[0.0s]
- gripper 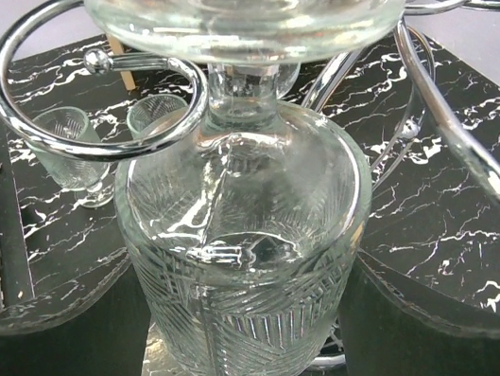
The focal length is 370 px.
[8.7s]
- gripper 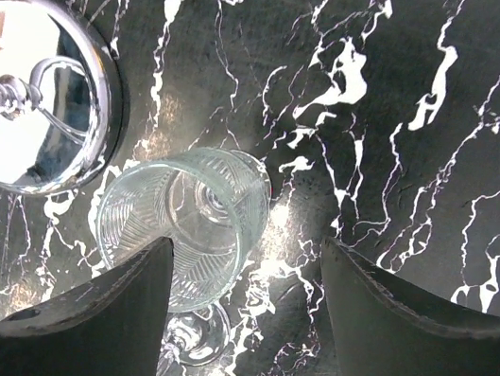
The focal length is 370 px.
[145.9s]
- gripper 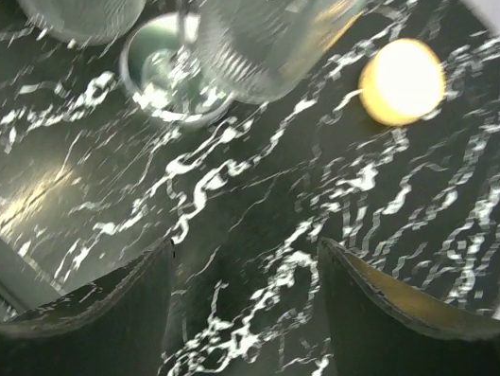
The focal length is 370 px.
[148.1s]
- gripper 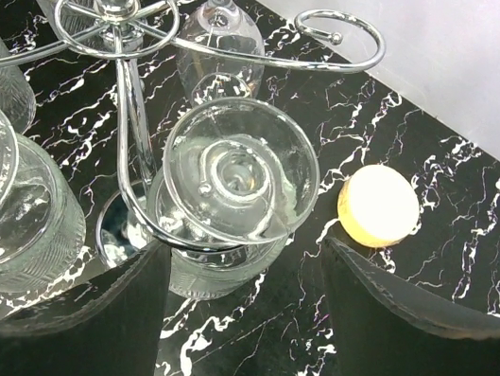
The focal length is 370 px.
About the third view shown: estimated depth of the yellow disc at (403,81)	19.1 in
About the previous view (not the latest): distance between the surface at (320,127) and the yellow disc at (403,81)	4.8 in
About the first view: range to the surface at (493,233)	16.6 in
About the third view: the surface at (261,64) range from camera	7.7 in
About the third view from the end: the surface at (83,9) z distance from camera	10.4 in
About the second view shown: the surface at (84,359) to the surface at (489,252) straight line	10.0 in
